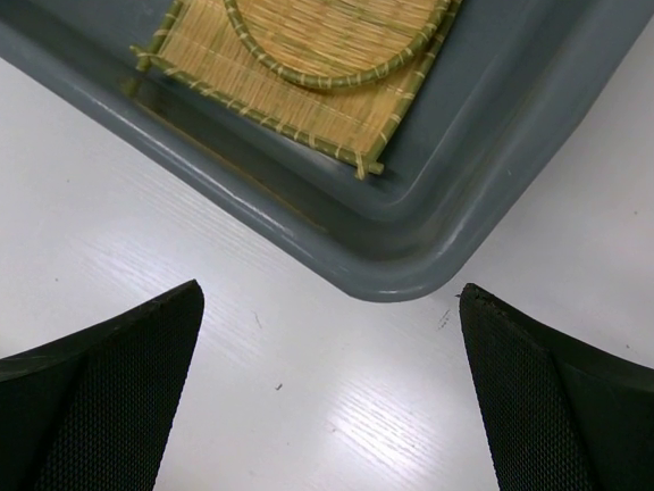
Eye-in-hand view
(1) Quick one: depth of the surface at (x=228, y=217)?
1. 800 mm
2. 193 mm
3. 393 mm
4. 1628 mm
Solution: 3
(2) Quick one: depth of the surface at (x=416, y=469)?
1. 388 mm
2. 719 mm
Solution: 1
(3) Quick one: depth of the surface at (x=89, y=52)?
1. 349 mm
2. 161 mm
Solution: 1
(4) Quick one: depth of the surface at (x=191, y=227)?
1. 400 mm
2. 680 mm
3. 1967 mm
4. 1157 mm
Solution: 1
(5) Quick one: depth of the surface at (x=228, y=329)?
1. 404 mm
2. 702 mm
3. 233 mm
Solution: 1
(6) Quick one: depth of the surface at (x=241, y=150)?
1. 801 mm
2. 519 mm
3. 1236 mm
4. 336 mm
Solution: 4
